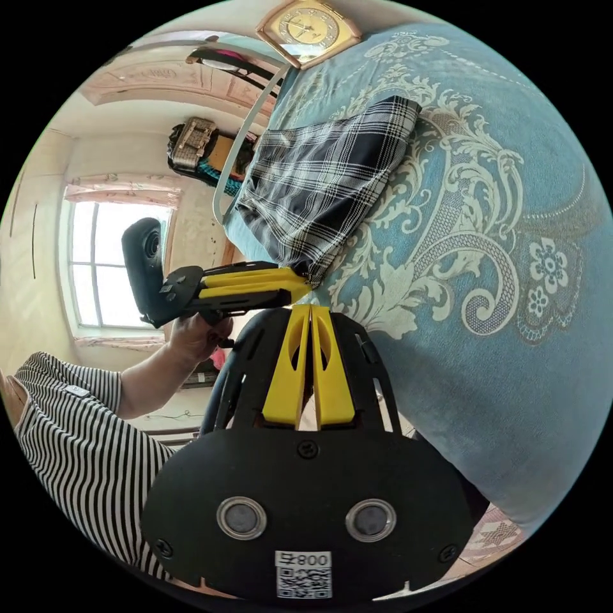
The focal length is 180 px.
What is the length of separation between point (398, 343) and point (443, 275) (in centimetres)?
7.7

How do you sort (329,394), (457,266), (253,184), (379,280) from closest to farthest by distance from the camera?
(329,394)
(457,266)
(379,280)
(253,184)

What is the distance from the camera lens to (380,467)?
0.127 feet

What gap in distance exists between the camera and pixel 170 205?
6.037ft

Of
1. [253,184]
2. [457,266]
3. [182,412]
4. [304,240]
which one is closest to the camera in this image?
[457,266]

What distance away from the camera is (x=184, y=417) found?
2.506 metres

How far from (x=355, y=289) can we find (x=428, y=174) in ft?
0.524

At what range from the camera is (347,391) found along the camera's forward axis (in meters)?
0.068

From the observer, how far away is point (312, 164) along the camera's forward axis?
23.4cm

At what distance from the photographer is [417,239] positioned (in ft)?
0.493

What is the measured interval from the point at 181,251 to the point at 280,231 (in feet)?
9.709

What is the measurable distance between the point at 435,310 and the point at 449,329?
2.2 cm

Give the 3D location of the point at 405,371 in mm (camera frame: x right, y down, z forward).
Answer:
(93, 58, 154)

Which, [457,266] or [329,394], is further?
[457,266]

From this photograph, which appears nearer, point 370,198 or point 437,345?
point 437,345

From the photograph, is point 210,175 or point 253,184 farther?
point 210,175

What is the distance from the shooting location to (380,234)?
0.601 ft

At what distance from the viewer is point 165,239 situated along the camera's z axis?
83.44 inches

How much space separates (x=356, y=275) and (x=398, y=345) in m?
0.093

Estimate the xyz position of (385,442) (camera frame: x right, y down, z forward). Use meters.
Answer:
(0.025, 0.041, 0.045)

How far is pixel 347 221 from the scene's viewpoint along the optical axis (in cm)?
20.9

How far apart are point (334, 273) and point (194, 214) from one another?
9.620 feet

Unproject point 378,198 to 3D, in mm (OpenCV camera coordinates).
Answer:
(85, -139, 185)
